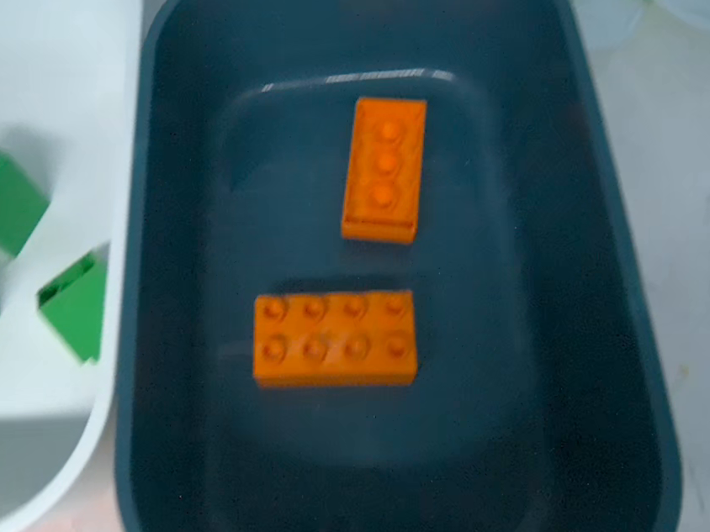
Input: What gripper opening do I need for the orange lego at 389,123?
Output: To fit around the orange lego at 389,123, the fingers should spread 3.2 centimetres.
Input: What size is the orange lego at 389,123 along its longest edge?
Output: The estimate for the length of the orange lego at 389,123 is 6.6 centimetres.
